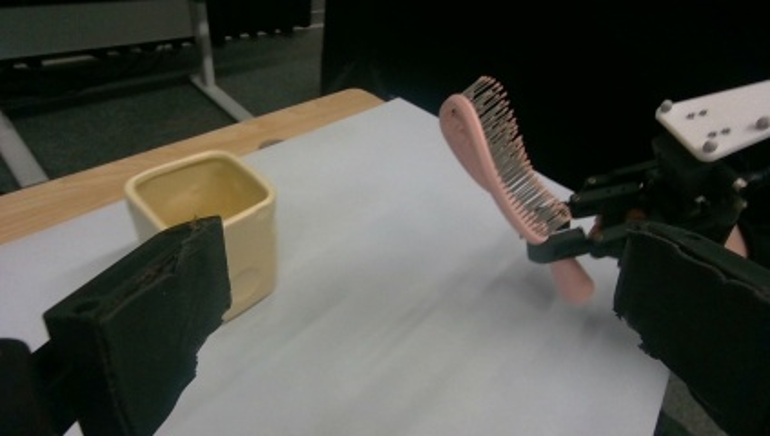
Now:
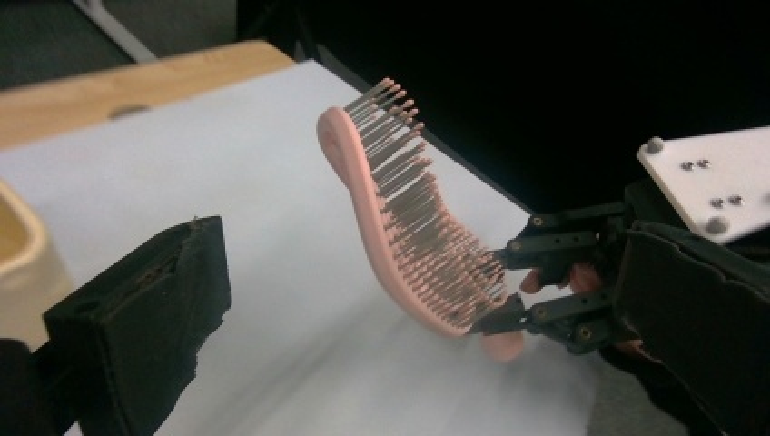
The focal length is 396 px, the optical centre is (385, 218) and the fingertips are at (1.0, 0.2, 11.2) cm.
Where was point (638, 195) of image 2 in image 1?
[662, 145]
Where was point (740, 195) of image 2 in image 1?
[729, 128]
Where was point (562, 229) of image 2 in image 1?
[612, 183]
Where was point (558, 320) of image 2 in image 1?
[612, 242]
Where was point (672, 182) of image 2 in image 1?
[680, 127]
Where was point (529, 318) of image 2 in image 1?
[590, 243]
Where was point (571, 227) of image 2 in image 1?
[618, 181]
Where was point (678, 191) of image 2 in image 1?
[684, 132]
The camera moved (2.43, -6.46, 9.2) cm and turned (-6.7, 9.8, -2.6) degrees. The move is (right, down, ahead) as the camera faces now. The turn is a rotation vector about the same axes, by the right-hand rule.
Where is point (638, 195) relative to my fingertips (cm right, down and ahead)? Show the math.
In image 1: (662, 145)
Lens distortion: small
Corrected for the turn = (662, 145) rotated by (6.7, -9.8, 2.6) degrees = (580, 116)
Parallax in y = 116 - 195 = -79 px
Pixels from centre = 116 - 218 = -102 px
Depth = (focal length · move down - pixels from centre · move ahead) / parallax = (396 · (-6.46) - (-102) · 9.2) / (-79) = (-2558.16 - (-938.4)) / (-79) = -1619.76 / (-79) = 20.5 cm
Right of the camera ≈ 13.3 cm
Down from the camera ≈ -1.2 cm
From the fingertips = (right, down, depth) - fingertips = (13.3, -1.2, 20.5) - (1.0, 0.2, 11.2) = (12.3, -1.4, 9.3) cm
Is that point where the fingertips would close? no
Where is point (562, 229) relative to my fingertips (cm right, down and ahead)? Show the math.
In image 1: (612, 183)
Lens distortion: small
Corrected for the turn = (612, 183) rotated by (6.7, -9.8, 2.6) degrees = (534, 148)
Parallax in y = 148 - 229 = -81 px
Pixels from centre = 148 - 218 = -70 px
Depth = (focal length · move down - pixels from centre · move ahead) / parallax = (396 · (-6.46) - (-70) · 9.2) / (-81) = (-2558.16 - (-644)) / (-81) = -1914.16 / (-81) = 23.6 cm
Right of the camera = (x - centre x) · depth / focal length = (562 - 385) · 23.6 / 396 = 10.5 cm
Down from the camera = (y - centre y) · depth / focal length = (229 - 218) · 23.6 / 396 = 0.7 cm
From the fingertips = (right, down, depth) - fingertips = (10.5, 0.7, 23.6) - (1.0, 0.2, 11.2) = (9.5, 0.5, 12.4) cm
Is that point where the fingertips would close? no
